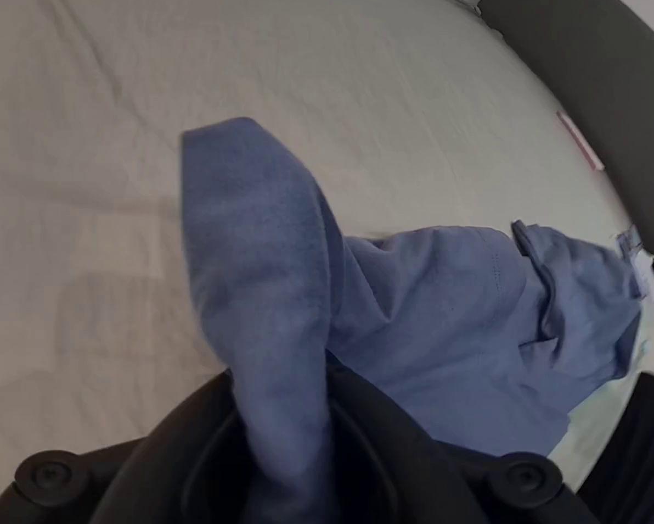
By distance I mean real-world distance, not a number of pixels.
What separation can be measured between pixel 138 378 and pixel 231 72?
199 millimetres

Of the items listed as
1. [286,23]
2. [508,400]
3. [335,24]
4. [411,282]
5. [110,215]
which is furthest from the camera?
[335,24]

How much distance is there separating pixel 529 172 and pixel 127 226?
0.441 metres

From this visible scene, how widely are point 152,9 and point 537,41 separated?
54.15 inches

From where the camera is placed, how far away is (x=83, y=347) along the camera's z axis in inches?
3.79

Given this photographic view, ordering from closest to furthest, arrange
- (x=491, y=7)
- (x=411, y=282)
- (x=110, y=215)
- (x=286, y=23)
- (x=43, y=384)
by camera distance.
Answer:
(x=43, y=384) < (x=110, y=215) < (x=411, y=282) < (x=286, y=23) < (x=491, y=7)

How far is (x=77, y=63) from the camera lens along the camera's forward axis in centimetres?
13.0

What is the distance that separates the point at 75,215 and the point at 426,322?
18.0cm

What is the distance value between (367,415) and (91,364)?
10.3 cm

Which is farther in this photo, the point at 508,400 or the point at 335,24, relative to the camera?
the point at 335,24

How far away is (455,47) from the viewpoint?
46.5cm

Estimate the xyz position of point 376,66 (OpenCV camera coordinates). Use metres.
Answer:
(0.056, -0.198, 0.276)

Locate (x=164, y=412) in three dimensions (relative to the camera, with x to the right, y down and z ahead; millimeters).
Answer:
(-61, 61, 103)

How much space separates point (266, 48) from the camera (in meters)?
0.212

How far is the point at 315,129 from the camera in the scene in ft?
0.645

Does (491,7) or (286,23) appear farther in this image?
(491,7)

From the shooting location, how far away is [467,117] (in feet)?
1.060

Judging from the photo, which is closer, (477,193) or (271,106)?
(271,106)

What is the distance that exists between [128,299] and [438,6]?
3.163 feet

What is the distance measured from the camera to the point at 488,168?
0.953 feet

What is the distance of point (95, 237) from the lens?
112 millimetres

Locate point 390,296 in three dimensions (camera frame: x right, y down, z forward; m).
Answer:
(0.031, 0.017, 0.151)

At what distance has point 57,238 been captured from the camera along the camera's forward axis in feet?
0.338
